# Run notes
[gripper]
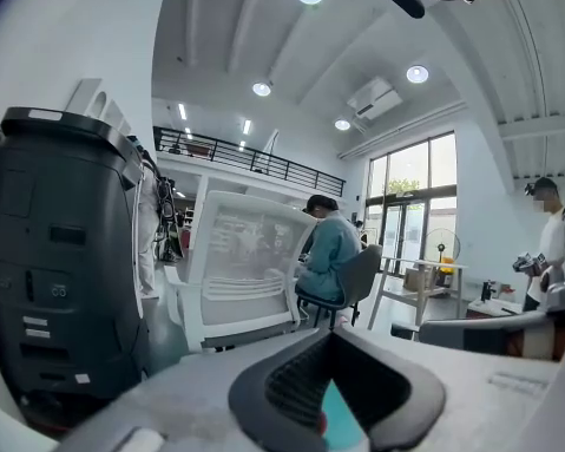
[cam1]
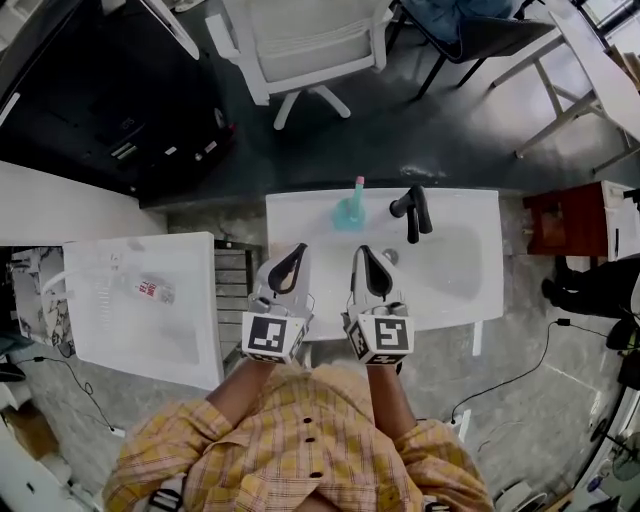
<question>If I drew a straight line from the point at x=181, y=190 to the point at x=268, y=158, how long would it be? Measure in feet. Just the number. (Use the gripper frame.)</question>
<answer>9.7</answer>
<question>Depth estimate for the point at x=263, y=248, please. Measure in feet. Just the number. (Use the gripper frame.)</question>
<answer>2.2</answer>
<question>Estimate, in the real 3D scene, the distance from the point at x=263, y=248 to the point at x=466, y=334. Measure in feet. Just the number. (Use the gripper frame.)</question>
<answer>2.1</answer>
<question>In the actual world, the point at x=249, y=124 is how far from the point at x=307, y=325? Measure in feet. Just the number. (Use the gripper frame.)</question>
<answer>18.6</answer>
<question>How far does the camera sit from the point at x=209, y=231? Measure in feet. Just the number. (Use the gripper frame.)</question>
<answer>1.8</answer>
